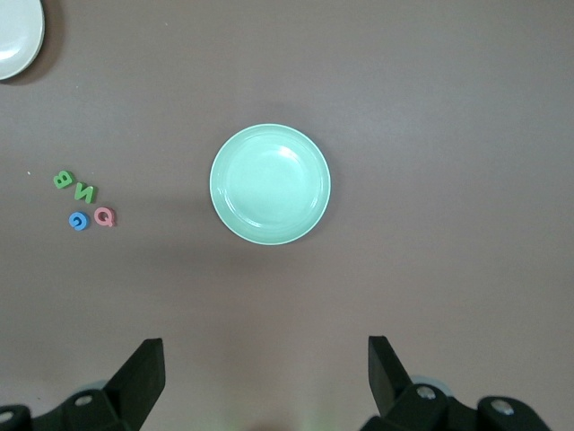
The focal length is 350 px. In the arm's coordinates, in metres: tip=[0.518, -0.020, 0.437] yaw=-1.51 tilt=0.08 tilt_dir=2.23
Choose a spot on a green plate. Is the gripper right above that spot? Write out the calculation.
Green plate: at (270, 180)
Spot straight below the gripper: (296, 211)
Offset right in the image: about -0.044 m
Offset up in the image: about 0.054 m
Image right, in the arm's axes = (cos(yaw), sin(yaw)) = (cos(-1.51), sin(-1.51)) = (0.061, -0.998)
Image up, in the arm's axes = (-sin(yaw), cos(yaw)) = (0.998, 0.061)
Move = offset right * image right + offset up * image up = -0.044 * (0.061, -0.998) + 0.054 * (0.998, 0.061) = (0.051, 0.047) m
Target = tip + move = (0.518, -0.020) + (0.051, 0.047) = (0.569, 0.027) m
Length of the move = sqrt(0.051^2 + 0.047^2) = 0.069 m
Lined up (within 0.02 m)? 0.069 >= 0.02, so no
